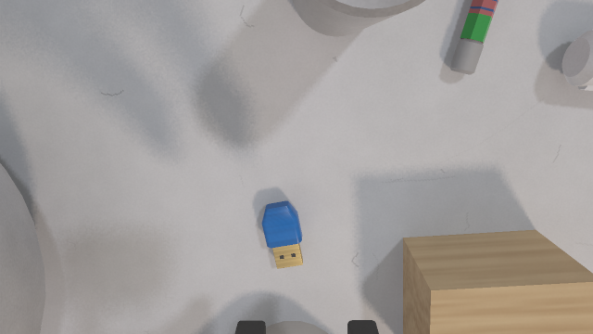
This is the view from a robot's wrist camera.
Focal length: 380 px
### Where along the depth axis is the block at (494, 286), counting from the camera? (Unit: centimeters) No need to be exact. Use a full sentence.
The z-distance from the camera to the block at (494, 286) is 14 cm.

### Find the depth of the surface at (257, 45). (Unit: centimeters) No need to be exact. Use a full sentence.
From the viewpoint of this photo, the surface at (257, 45) is 15 cm away.

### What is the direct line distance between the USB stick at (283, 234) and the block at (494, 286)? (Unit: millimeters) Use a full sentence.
The block at (494, 286) lies at a distance from the USB stick at (283, 234) of about 83 mm.

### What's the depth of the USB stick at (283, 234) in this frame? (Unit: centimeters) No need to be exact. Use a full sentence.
The depth of the USB stick at (283, 234) is 17 cm.

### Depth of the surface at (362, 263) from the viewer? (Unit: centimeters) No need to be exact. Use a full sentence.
From the viewpoint of this photo, the surface at (362, 263) is 18 cm away.

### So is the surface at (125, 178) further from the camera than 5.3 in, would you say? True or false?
true

